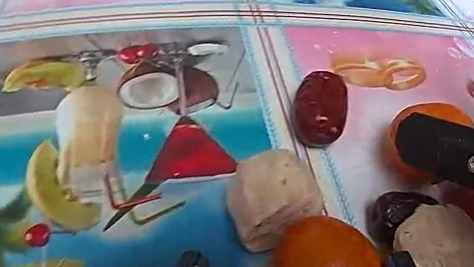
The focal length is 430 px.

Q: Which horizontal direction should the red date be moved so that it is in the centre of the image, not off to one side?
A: left
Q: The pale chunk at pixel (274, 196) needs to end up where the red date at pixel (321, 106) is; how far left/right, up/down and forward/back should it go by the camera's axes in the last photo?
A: right: 1.6 centimeters; up: 3.0 centimeters; forward: 3.7 centimeters
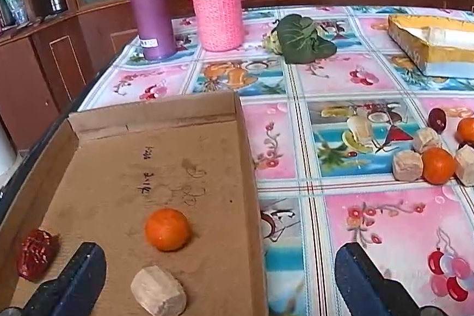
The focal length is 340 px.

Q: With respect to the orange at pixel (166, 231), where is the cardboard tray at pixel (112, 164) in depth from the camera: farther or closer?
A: farther
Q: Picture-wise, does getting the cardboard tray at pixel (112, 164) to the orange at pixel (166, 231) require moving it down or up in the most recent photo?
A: down
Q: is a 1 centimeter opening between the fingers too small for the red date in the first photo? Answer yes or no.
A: yes
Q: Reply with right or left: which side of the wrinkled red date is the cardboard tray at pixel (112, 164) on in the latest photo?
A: right
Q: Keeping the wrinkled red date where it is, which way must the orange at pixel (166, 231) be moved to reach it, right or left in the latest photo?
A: left
